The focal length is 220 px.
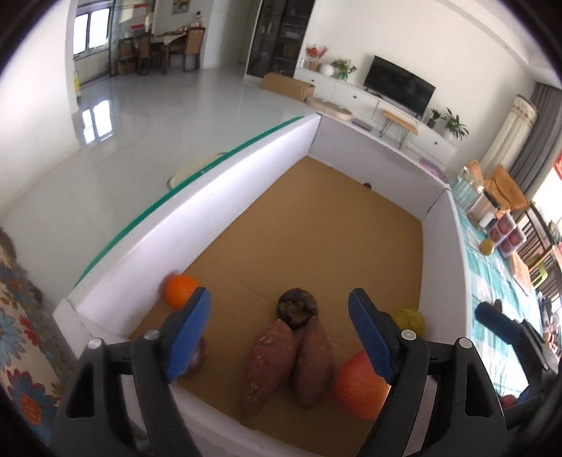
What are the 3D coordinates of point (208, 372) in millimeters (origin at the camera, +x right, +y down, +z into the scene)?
(-63, 126, 159)

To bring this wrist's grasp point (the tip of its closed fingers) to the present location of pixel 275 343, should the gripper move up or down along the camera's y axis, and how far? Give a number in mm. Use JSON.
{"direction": "down", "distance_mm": 59}

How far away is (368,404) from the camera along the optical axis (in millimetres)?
109

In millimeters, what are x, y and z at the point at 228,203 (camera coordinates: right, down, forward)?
(-55, -32, 234)

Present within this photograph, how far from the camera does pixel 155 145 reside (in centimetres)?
130.9

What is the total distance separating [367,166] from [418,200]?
0.408 feet

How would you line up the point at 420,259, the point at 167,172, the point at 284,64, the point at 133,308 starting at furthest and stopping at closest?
1. the point at 284,64
2. the point at 167,172
3. the point at 420,259
4. the point at 133,308

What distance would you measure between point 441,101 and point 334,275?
296.4 cm

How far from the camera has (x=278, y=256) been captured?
0.257 m

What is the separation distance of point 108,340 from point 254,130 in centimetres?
179.2

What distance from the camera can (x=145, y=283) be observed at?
15.5 cm

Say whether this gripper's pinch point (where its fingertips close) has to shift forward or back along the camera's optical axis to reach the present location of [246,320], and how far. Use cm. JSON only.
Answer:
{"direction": "forward", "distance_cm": 7.0}

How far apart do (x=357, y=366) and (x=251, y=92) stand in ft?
9.404

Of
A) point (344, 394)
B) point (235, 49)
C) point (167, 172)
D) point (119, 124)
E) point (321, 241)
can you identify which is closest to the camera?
point (344, 394)

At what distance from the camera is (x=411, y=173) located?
1.118 feet

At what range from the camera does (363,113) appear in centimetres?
227.6

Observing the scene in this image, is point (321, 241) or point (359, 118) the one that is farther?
point (359, 118)

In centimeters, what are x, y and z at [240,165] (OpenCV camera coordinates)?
(-3.8, -6.7, 20.8)

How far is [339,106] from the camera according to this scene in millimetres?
2342

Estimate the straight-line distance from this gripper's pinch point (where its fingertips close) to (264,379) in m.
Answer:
0.083

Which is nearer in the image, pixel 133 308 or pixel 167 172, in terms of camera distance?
pixel 133 308

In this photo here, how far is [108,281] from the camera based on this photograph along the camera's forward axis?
111 mm

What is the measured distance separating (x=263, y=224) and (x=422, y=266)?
0.270 metres

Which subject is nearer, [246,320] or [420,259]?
[246,320]

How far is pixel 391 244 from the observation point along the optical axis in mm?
318

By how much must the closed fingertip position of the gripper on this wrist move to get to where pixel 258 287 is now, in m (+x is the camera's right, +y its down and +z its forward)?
(-0.021, 0.023, 0.096)

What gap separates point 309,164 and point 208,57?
4.107 meters
